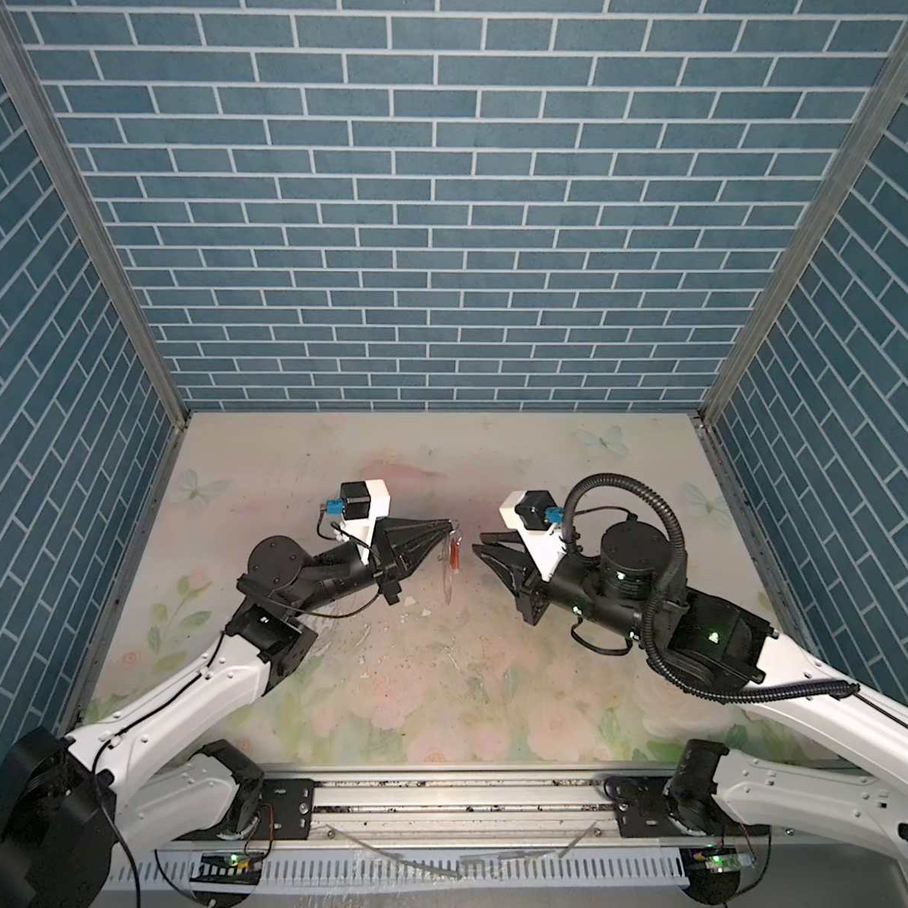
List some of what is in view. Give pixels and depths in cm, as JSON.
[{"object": "white slotted cable duct", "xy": [579, 866], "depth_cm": 71.5}]
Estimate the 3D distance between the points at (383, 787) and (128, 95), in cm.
104.3
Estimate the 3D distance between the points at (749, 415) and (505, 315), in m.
0.542
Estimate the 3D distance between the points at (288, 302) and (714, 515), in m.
0.911
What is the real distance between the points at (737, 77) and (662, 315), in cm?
39.6
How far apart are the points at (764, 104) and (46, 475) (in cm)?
118.7
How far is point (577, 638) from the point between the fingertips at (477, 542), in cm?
15.2
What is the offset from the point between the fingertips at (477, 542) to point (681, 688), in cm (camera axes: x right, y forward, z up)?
15.9, -17.6, -10.0
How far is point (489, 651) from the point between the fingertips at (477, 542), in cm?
32.1
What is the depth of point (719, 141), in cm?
84.5
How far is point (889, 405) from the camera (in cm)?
79.6
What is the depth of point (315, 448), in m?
1.184
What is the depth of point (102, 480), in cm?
97.7
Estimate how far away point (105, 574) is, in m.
0.982
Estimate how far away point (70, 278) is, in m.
0.897
